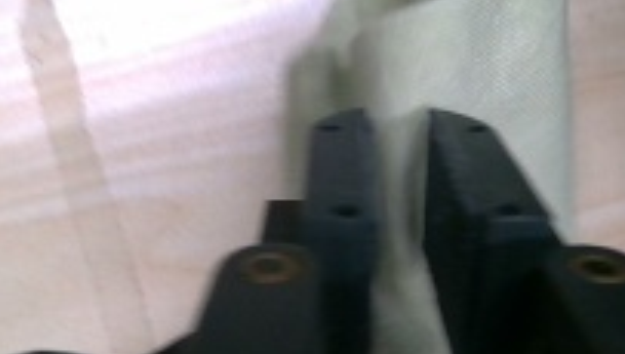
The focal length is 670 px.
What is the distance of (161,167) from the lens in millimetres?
155

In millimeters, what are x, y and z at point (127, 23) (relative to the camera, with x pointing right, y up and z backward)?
(-43, 36, -157)

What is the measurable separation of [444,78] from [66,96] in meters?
0.087

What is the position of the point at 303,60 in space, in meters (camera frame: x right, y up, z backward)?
(-0.002, 0.028, -0.158)

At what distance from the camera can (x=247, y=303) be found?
0.071 meters

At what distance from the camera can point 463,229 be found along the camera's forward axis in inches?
3.30

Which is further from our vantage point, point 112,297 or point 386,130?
point 112,297

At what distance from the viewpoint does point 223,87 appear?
0.157 m

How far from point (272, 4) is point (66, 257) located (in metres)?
0.075

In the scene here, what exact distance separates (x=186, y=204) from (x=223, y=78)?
0.030 meters

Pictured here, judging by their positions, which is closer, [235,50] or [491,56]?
[491,56]

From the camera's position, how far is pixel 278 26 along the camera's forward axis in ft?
0.519

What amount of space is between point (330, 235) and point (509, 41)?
68 mm

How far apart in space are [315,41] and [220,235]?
5.1 cm

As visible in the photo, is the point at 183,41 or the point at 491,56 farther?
the point at 183,41

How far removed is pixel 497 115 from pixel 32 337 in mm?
112

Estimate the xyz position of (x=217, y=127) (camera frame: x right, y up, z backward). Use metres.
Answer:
(-0.022, 0.011, -0.156)

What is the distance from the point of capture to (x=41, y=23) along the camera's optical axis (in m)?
0.157

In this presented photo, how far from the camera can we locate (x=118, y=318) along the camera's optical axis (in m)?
0.153

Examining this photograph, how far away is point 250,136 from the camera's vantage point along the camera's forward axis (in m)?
0.156

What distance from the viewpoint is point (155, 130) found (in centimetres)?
15.6
